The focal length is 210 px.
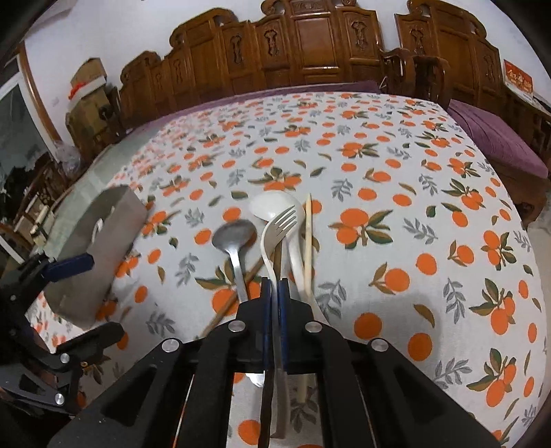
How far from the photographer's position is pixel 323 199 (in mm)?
217

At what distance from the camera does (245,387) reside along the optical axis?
121mm

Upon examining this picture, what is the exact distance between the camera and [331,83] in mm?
891

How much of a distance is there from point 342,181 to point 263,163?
0.115 m

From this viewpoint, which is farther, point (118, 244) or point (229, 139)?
point (229, 139)

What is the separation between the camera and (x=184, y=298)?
0.178 metres

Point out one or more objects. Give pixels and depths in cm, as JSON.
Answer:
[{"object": "pale chopstick", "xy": [307, 234], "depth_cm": 18.9}, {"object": "metal spoon", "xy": [234, 234], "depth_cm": 20.5}, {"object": "white spoon", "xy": [267, 207], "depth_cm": 20.8}, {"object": "white plastic fork", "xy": [281, 224], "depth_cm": 16.6}]

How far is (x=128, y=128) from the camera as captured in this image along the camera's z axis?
1.486 m

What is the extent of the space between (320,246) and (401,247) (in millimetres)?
73

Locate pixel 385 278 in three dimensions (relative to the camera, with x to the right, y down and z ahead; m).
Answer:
(0.088, 0.037, 0.149)

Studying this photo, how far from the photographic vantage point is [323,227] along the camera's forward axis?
0.637ft

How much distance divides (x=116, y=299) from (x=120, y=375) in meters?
0.092

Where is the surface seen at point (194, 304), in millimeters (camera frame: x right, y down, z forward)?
(-71, 64, 172)

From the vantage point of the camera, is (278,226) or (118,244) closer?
(278,226)

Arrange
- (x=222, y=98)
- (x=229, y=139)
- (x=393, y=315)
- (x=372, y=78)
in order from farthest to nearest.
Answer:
(x=222, y=98) > (x=372, y=78) > (x=229, y=139) > (x=393, y=315)

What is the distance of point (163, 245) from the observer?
0.228 metres

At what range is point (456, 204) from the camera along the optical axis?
17.1 cm

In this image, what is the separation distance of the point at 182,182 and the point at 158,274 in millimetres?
164
